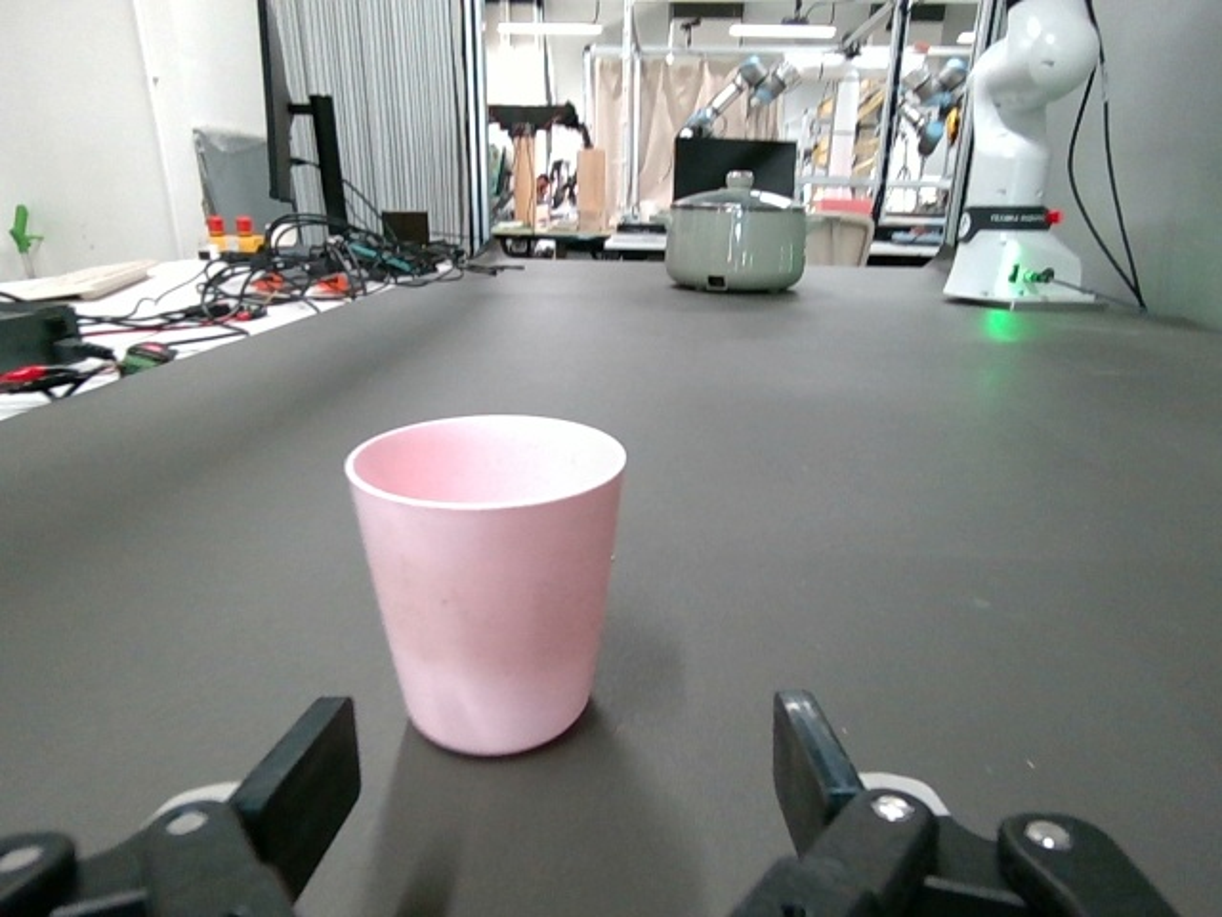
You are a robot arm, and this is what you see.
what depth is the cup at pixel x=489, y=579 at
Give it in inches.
I'd estimate 7.0 inches.
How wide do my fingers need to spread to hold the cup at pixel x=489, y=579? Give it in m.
Around 0.064 metres across.
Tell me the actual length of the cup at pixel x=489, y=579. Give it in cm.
About 9.9 centimetres, I think.
